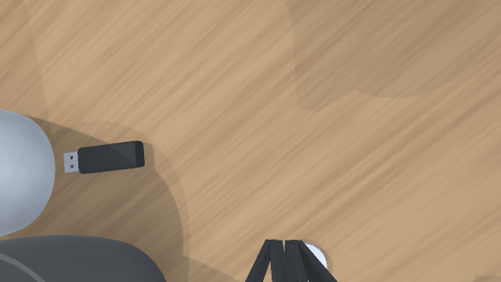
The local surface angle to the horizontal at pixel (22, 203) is 86 degrees.
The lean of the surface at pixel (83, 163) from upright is 90 degrees.
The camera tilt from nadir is 14 degrees.
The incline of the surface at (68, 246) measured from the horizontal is 83 degrees.
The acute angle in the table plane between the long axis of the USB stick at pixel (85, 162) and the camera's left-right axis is 6 degrees.
